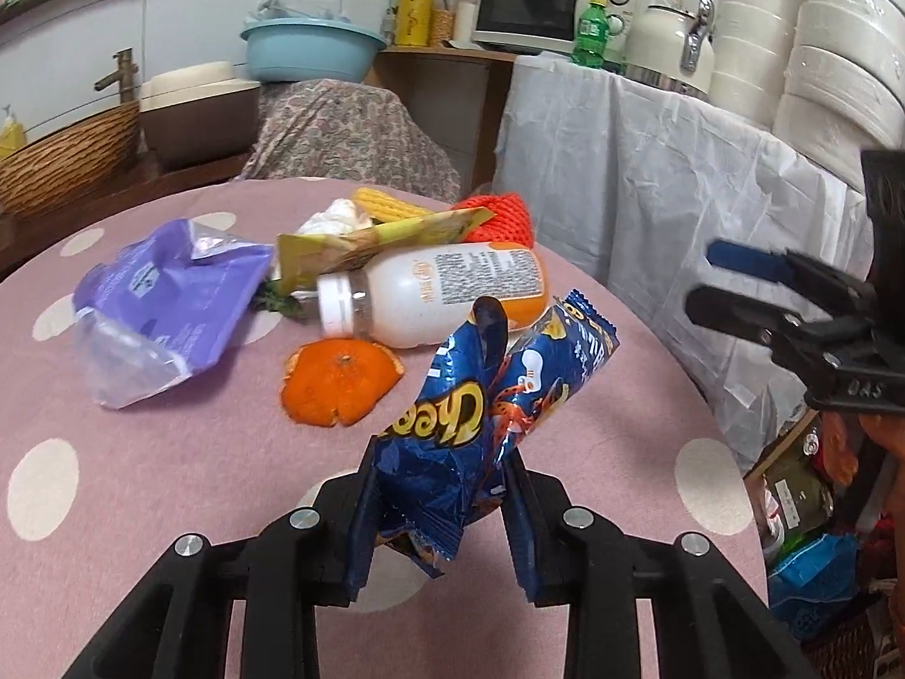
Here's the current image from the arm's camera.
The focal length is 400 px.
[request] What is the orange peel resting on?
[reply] The orange peel is on the pink tablecloth with pale dots.
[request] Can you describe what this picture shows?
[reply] A black gripper holds a crumpled blue snack bag over a round table scattered with wrappers, a bottle and an orange peel, with household items in the background.
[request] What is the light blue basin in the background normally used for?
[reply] It is normally used for holding water to wash things.
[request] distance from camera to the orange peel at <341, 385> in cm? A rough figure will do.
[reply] 20cm
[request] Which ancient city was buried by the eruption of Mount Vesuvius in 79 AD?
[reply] Pompeii was buried by that eruption, along with nearby towns such as Herculaneum.
